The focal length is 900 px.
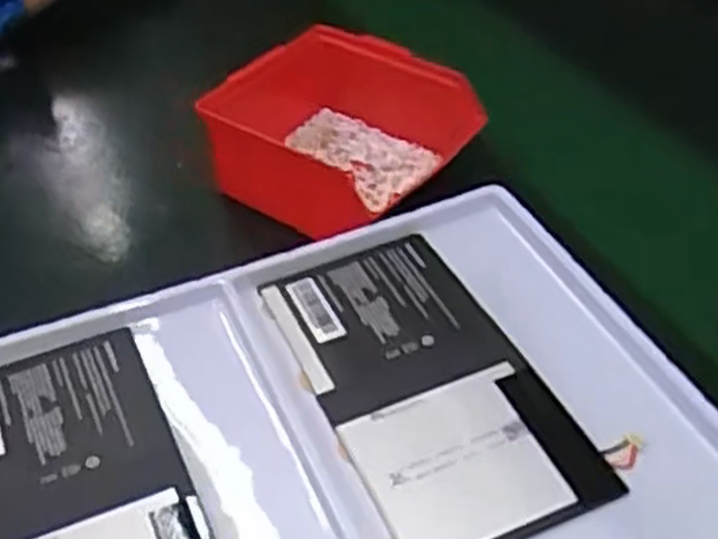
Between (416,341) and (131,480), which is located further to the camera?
(416,341)

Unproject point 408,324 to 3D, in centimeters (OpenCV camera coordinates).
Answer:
(2.3, 2.6, 42.6)

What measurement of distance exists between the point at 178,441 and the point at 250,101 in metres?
0.304

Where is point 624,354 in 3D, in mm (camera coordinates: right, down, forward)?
(117, 38, 399)

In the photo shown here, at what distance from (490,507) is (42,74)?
0.520m

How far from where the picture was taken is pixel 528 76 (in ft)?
3.334

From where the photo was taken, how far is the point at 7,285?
680 millimetres

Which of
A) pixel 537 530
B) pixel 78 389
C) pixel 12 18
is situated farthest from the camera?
pixel 12 18

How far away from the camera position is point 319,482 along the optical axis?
0.358m

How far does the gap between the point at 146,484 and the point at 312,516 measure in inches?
2.77

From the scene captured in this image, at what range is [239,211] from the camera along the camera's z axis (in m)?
0.561

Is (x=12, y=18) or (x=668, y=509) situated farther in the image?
(x=12, y=18)

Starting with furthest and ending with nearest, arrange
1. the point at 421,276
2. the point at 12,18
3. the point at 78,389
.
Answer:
the point at 12,18 > the point at 421,276 > the point at 78,389

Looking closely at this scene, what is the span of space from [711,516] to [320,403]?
0.162 m

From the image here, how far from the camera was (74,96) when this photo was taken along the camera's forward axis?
0.694 m

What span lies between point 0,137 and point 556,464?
1.581 feet

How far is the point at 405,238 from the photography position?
46.8cm

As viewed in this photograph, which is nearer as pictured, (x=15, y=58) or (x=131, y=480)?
(x=131, y=480)

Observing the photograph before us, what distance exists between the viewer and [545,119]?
41.38 inches

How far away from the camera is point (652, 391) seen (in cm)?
38.4

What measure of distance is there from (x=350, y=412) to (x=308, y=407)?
1.8cm

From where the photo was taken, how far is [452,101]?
21.60 inches

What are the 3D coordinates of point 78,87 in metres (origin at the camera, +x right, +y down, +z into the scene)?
(-0.221, -0.144, 0.700)
